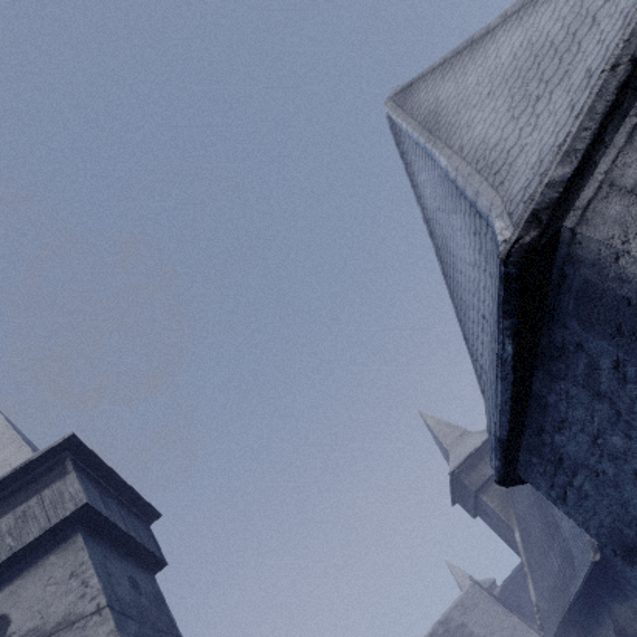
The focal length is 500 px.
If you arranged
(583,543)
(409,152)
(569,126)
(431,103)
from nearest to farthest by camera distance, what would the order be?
(569,126) → (431,103) → (409,152) → (583,543)

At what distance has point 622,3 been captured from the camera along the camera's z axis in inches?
108

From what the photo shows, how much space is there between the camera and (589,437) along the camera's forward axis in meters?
3.33

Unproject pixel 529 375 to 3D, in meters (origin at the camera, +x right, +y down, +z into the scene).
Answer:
(1.54, 0.40, 3.46)

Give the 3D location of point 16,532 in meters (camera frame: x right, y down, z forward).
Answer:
(-5.61, 3.98, 10.34)

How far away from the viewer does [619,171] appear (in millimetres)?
2424

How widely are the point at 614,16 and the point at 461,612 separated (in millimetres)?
39101

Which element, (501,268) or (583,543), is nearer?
(501,268)

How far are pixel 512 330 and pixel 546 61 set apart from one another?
211 cm

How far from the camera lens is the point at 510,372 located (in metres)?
3.44

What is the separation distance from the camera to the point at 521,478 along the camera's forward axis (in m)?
4.64

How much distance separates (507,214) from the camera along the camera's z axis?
3.06 metres

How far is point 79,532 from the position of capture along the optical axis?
34.3 feet

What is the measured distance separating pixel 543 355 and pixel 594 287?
2.54 ft

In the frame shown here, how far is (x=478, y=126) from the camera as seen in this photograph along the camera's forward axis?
4.18 meters

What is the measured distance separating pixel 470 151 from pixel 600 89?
176 centimetres

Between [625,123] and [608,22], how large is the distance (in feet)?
3.08

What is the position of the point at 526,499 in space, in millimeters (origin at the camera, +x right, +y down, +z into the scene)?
(9298, 7918, 21575)

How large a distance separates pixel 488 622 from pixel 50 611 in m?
31.4

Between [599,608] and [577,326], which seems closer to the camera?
[577,326]

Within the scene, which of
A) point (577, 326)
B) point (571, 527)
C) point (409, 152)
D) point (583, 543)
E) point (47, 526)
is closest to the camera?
point (577, 326)

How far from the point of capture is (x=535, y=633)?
2998 cm

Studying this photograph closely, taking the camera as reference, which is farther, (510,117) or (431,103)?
(431,103)
